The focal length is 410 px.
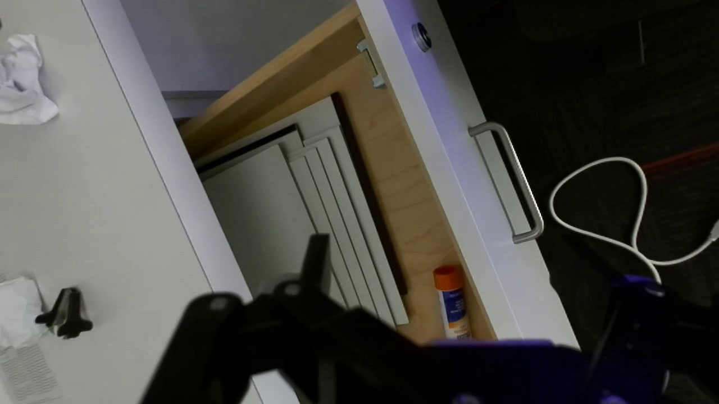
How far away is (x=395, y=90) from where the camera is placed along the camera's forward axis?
312 mm

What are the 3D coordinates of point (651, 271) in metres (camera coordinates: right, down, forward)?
(0.686, 0.160, 0.981)

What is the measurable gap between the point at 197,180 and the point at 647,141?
955 millimetres

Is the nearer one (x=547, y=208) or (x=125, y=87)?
(x=125, y=87)

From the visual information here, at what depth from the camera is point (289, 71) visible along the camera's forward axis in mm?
375

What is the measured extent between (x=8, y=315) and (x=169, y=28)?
421 mm

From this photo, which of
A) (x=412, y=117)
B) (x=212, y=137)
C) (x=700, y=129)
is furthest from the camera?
(x=700, y=129)

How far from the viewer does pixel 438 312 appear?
45.2 centimetres

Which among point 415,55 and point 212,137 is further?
point 212,137

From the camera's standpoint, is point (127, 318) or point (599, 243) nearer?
point (127, 318)

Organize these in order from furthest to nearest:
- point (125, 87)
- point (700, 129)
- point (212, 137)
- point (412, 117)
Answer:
point (700, 129), point (212, 137), point (125, 87), point (412, 117)

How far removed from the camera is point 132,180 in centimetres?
39.7

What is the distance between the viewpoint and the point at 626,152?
3.086 feet

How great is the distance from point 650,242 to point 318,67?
94.7 cm

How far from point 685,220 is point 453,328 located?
81.1 cm

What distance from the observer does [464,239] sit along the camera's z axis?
1.002 ft

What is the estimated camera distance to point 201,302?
10.6 cm

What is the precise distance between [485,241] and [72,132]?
41.7 cm

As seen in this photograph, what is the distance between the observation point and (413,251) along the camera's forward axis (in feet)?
1.469

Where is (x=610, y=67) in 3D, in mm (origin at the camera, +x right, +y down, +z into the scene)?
(533, -296, 889)

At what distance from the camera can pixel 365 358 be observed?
8.2cm

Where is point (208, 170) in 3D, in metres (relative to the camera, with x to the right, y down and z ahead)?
(-0.193, -0.042, 0.518)

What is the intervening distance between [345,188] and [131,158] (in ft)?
0.693
